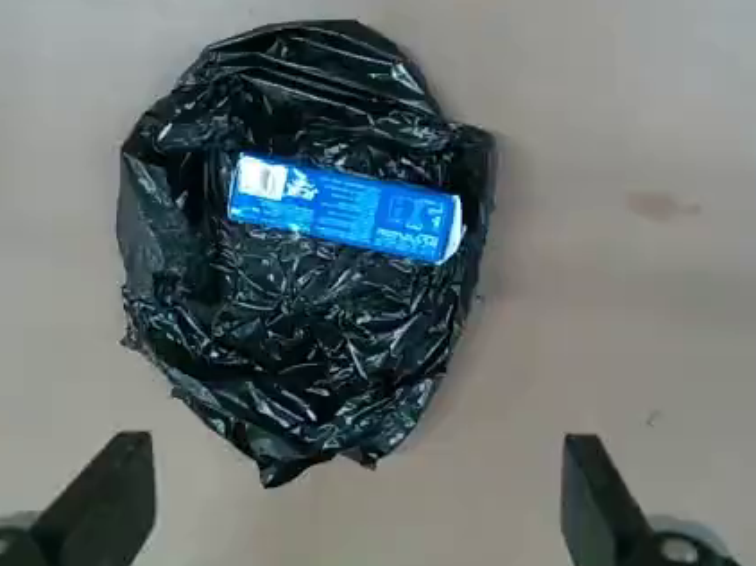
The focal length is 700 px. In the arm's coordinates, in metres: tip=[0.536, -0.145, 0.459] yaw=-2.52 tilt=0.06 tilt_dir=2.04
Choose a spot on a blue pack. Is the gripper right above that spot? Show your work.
Blue pack: pixel (402, 219)
Spot straight below the gripper: (402, 188)
Offset right in the picture ≈ 0.000 m
Offset up in the picture ≈ -0.024 m
Picture right, in the arm's axes = (cos(yaw), sin(yaw)) = (cos(-2.52), sin(-2.52)) = (-0.813, -0.582)
Picture up, in the arm's axes = (-sin(yaw), cos(yaw)) = (0.582, -0.813)
Move = offset right * picture right + offset up * picture up = 0.000 * (-0.813, -0.582) + (-0.024) * (0.582, -0.813) = (-0.014, 0.020) m
New position = tip + move = (0.536, -0.145) + (-0.014, 0.020) = (0.522, -0.125) m
Distance to move = sqrt((-0.014)^2 + 0.020^2) = 0.024 m
Lined up (within 0.02 m)? 0.024 >= 0.02, so no
